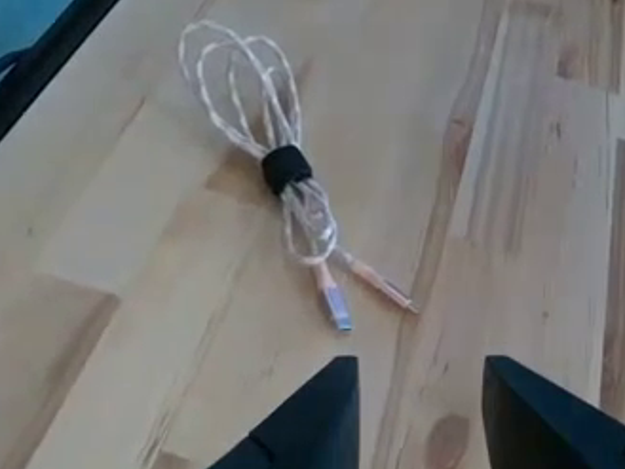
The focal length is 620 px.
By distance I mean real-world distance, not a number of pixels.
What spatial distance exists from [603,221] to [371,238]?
13.3 centimetres

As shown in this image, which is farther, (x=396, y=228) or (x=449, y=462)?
(x=396, y=228)

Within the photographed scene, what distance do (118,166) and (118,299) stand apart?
0.077 m

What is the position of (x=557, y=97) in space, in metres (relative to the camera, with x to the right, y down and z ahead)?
(0.156, -0.087, 0.384)

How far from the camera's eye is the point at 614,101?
387mm

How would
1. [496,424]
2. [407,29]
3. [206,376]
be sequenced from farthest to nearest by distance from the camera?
[407,29], [206,376], [496,424]

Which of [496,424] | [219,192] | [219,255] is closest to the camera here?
[496,424]

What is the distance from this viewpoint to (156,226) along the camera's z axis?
0.997ft

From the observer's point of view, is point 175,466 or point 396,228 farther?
point 396,228

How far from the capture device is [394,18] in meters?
0.413

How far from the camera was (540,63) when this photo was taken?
40.2 centimetres

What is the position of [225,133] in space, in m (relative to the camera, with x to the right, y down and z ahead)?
(-0.044, -0.052, 0.328)

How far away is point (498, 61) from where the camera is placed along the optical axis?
398 mm

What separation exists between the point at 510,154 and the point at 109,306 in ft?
0.756

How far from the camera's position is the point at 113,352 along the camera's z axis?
266 mm

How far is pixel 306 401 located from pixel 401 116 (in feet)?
0.973

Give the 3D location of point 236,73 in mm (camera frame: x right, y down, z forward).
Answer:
(-43, -93, 370)

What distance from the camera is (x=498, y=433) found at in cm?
9.0

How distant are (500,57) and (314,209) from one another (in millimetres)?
191

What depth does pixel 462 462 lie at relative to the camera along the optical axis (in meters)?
0.249

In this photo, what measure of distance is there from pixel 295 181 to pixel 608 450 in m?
0.250

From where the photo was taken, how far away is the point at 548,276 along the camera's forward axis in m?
0.306

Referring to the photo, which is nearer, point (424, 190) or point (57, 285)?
point (57, 285)
